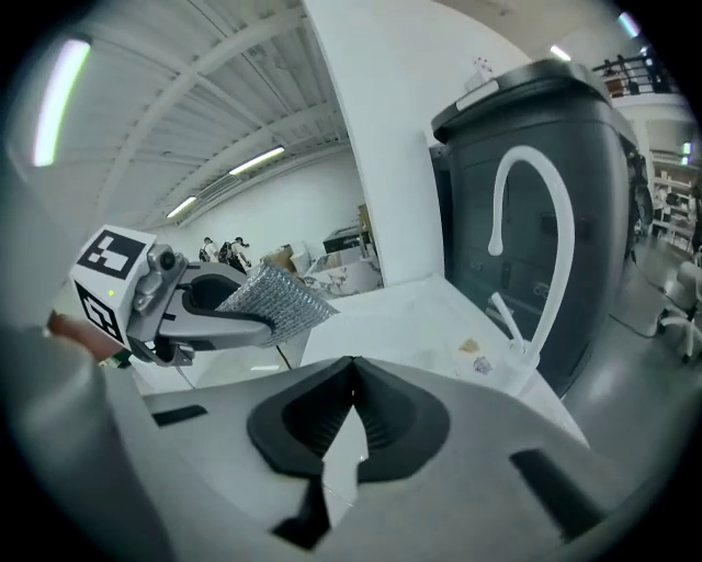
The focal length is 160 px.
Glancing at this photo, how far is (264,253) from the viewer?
4205mm

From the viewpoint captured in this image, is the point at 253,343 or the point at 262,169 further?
the point at 262,169

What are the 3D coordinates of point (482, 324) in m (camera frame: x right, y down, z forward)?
(0.301, 0.121, 0.324)

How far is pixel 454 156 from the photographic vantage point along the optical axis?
1.386 feet

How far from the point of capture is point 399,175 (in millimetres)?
486

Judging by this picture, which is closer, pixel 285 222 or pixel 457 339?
pixel 457 339

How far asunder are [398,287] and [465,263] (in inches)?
10.44

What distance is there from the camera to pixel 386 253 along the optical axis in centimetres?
58.8

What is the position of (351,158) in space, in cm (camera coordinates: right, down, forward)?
(-8.3, -273.8, 346.4)

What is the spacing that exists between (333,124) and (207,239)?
176.30 inches

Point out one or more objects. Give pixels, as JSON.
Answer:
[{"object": "dark cabinet", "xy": [547, 155]}]

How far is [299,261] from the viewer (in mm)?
3932

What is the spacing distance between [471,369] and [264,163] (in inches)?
189.24

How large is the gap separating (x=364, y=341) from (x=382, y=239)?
13.58 inches

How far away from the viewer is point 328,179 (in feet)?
11.931

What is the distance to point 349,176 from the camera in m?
3.612

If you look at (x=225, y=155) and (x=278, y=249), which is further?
(x=278, y=249)

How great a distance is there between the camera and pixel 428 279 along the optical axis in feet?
1.938
